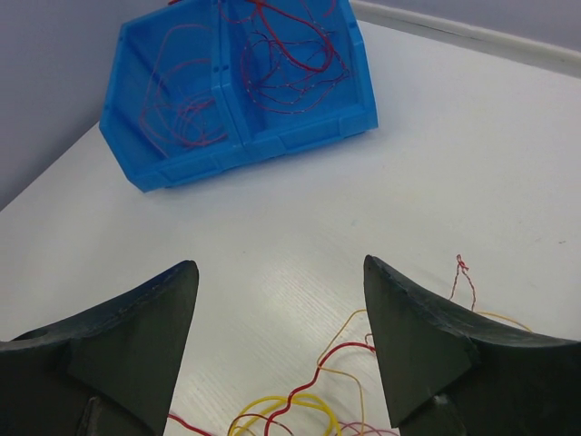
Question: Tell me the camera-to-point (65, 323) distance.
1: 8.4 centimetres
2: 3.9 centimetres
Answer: 1

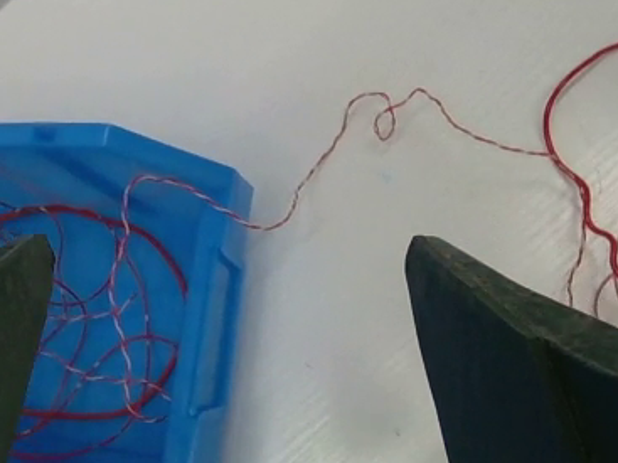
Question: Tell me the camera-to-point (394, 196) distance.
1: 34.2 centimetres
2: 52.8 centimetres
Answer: 1

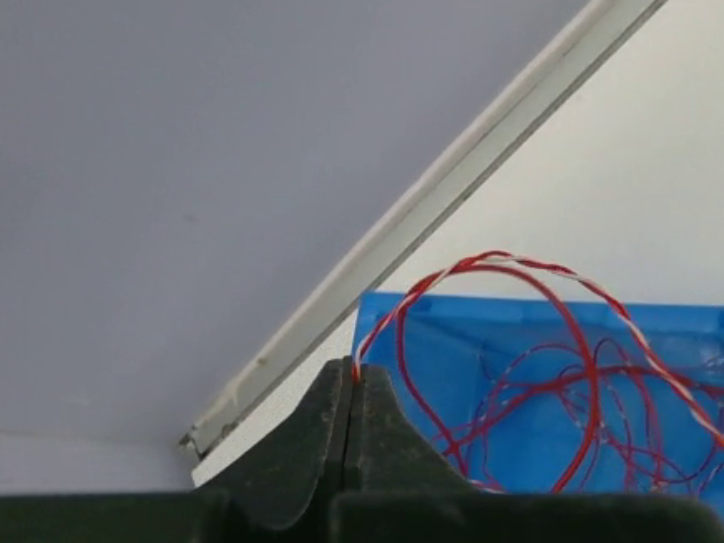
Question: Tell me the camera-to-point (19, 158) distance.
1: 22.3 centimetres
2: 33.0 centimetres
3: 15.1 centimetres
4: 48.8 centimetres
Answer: 2

